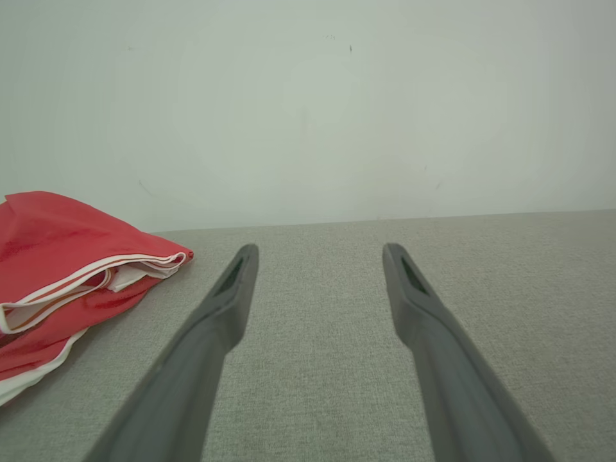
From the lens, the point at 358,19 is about 471 mm away.
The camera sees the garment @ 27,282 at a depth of 240 mm.
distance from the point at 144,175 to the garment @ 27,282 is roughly 369 mm
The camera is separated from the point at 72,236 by 291 mm.
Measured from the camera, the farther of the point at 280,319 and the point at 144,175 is the point at 144,175.
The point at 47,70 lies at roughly 490 mm from the camera.
